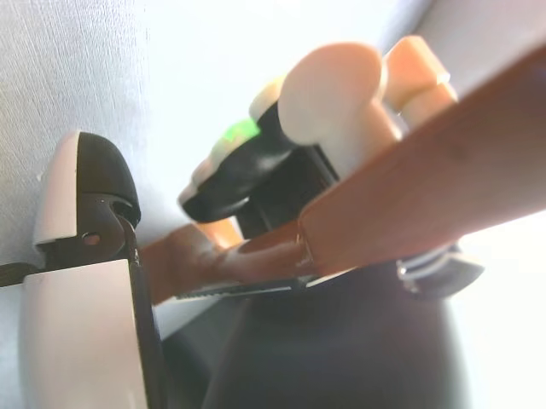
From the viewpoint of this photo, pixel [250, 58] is sixteen centimetres away.
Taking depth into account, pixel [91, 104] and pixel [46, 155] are three centimetres apart.
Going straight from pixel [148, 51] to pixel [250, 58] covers six centimetres.
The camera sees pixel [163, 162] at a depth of seventeen centimetres.
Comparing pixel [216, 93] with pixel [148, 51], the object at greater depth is pixel [216, 93].
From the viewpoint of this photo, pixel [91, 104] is twelve centimetres away.
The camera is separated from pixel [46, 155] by twelve centimetres.
